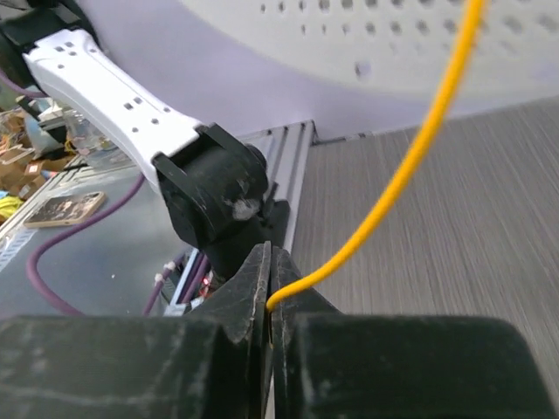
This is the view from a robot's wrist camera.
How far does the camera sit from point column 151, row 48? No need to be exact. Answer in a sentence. Its depth is about 0.58 meters.
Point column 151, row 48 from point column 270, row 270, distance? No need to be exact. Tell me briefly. 0.58 meters
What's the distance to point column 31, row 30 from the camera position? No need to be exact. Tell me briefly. Depth: 0.35 meters.
